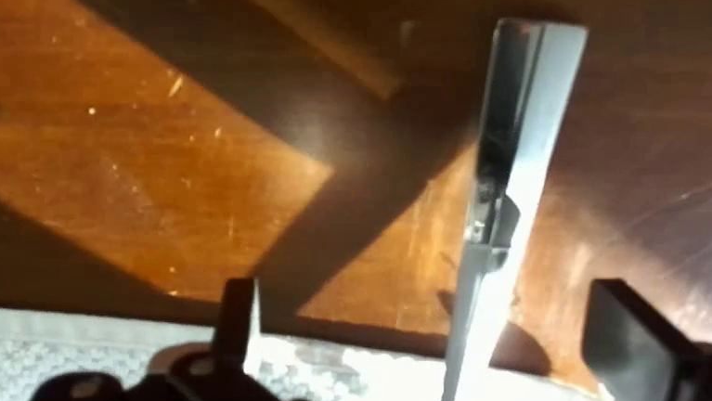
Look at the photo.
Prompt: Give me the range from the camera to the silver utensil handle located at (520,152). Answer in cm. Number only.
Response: 16.0

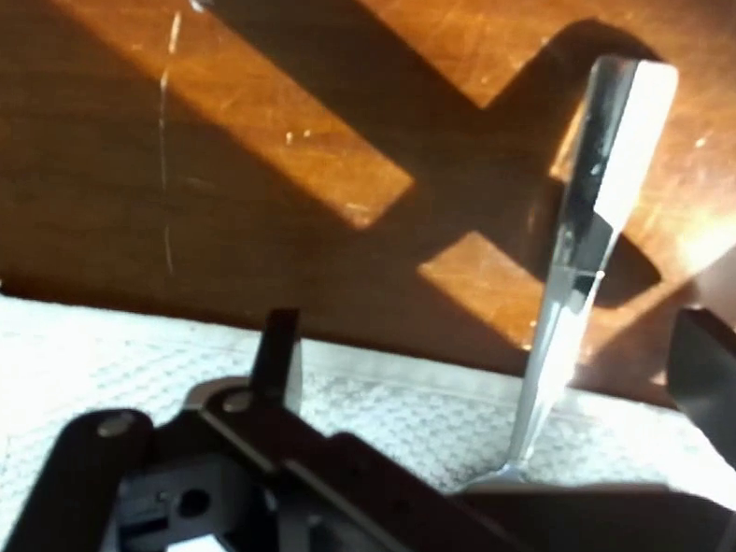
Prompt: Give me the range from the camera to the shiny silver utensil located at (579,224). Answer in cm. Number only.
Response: 15.1

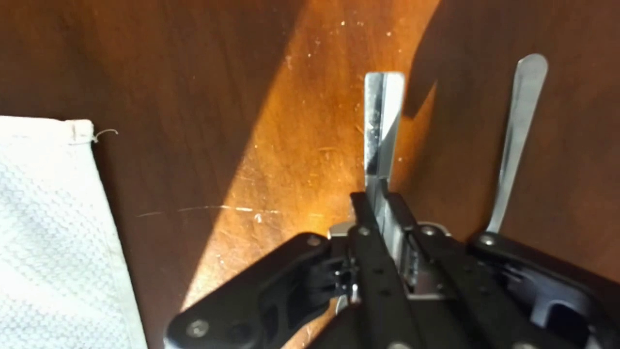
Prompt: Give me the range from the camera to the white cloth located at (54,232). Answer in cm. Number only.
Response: 19.0

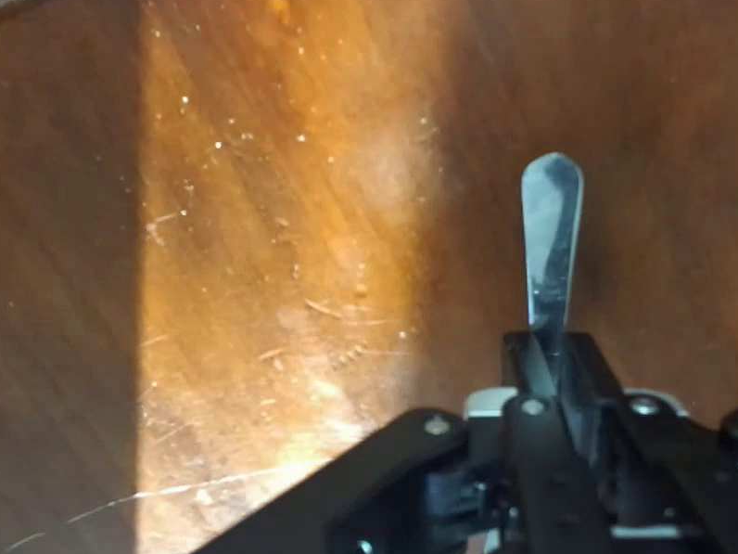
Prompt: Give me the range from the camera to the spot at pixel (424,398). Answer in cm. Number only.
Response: 19.1

